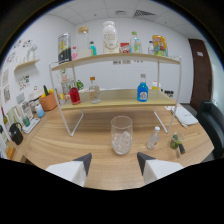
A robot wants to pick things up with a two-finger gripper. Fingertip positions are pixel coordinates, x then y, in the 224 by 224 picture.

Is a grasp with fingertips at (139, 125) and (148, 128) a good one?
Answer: No

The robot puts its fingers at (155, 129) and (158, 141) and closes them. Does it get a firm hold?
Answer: Yes

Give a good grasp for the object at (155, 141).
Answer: [[148, 132], [160, 138]]

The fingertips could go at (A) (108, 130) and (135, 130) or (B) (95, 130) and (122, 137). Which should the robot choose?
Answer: A

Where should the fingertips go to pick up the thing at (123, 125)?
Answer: [[108, 130], [135, 129]]

